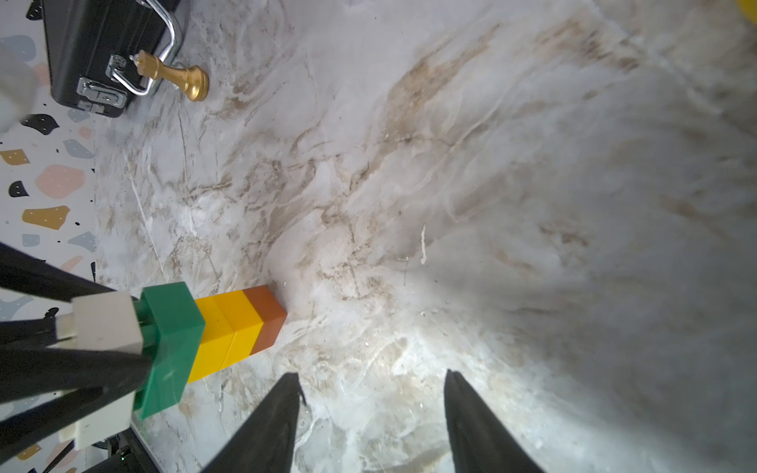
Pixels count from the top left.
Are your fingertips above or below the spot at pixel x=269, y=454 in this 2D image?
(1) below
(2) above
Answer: 2
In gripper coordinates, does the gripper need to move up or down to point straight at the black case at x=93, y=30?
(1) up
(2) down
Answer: 1
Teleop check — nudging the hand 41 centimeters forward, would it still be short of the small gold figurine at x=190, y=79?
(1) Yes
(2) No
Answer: 2
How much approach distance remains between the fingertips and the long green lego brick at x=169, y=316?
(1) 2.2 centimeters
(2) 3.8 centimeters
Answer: 2
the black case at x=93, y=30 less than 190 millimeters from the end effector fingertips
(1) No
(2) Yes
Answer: 1
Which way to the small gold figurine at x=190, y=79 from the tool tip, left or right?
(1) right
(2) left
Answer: 2
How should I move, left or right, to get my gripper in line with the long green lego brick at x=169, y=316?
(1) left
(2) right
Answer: 1
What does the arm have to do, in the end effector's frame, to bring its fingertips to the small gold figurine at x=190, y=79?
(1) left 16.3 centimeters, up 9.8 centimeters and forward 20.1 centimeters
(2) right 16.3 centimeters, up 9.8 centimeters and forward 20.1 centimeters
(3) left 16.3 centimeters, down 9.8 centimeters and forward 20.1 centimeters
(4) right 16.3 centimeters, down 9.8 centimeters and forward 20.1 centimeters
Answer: 1
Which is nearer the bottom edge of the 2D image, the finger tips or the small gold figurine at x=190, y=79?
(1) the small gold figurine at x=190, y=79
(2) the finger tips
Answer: 2
